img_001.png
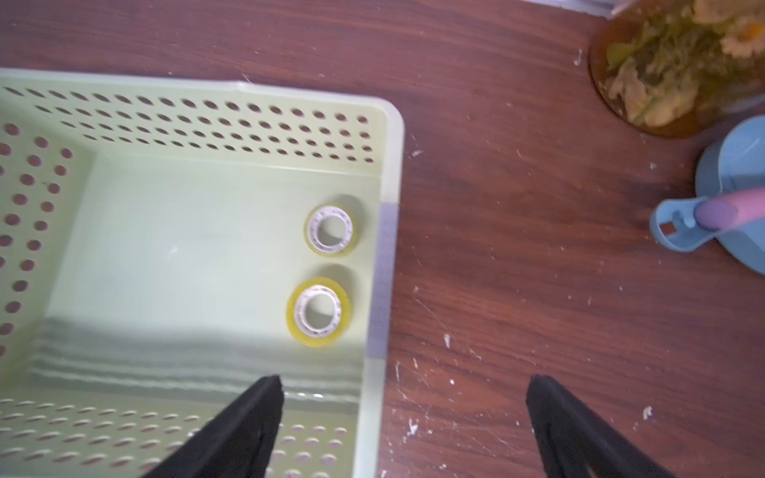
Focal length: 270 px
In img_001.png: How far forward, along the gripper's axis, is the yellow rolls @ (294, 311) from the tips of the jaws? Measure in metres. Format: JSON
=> {"value_m": 0.102}
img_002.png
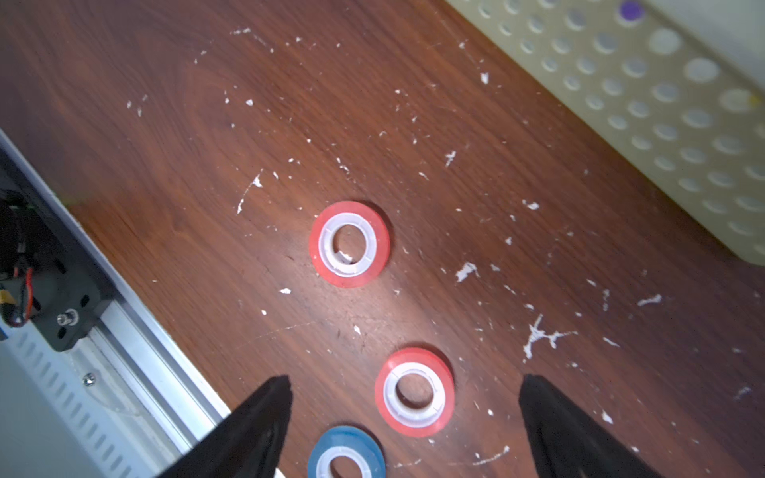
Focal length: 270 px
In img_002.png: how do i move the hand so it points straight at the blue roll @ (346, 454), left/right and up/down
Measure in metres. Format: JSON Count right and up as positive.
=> {"right_m": -0.039, "up_m": -0.113}
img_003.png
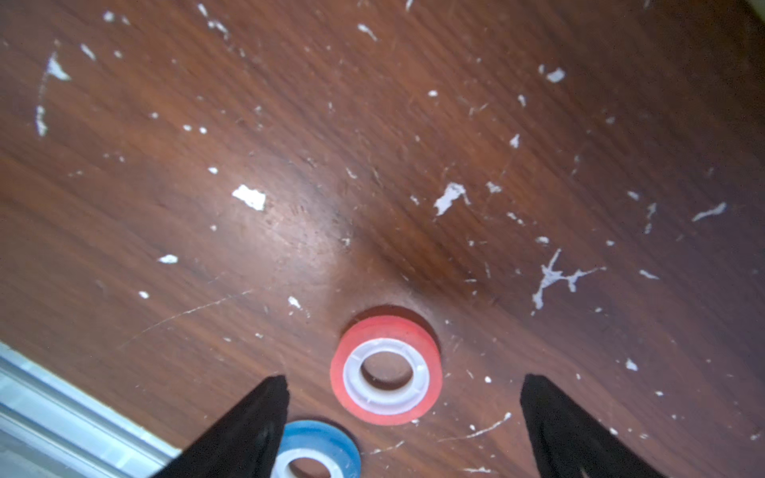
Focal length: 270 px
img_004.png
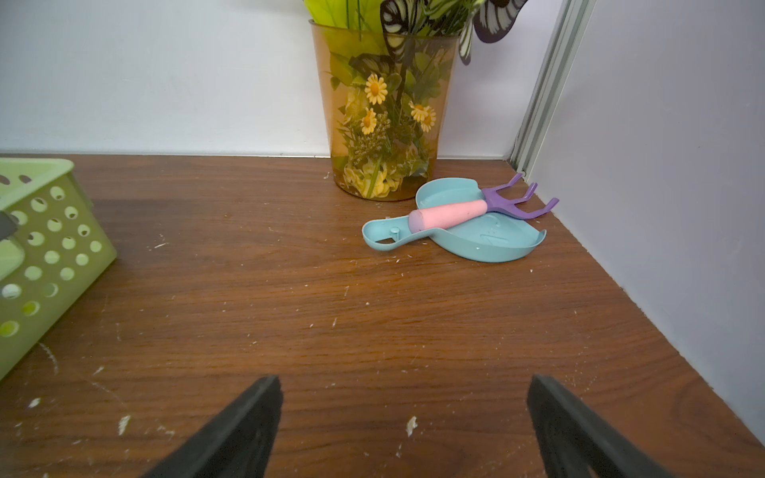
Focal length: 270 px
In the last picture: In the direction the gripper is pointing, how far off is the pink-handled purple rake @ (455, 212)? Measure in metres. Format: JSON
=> {"value_m": 0.212}
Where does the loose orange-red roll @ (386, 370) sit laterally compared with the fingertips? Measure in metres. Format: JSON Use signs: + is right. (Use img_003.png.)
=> {"right_m": -0.010}
